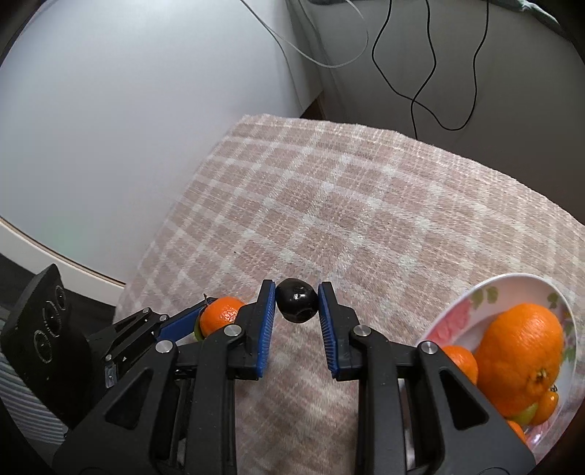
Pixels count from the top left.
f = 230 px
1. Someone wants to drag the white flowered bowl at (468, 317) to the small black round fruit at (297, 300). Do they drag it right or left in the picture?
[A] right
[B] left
[B] left
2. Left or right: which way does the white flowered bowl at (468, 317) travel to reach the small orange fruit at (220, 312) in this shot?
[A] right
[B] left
[B] left
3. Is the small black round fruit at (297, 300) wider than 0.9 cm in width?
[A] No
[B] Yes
[B] Yes
